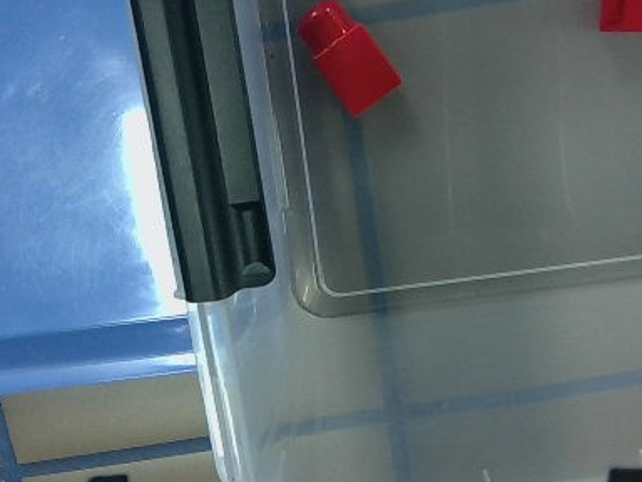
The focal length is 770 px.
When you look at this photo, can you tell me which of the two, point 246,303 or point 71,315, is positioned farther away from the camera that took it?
Point 71,315
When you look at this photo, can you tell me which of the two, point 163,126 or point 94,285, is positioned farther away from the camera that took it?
Point 94,285
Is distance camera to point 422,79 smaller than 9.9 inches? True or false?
False
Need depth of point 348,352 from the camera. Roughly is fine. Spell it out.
Eighteen inches
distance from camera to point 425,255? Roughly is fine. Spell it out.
Eighteen inches
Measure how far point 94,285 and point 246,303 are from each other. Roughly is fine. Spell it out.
Seven inches
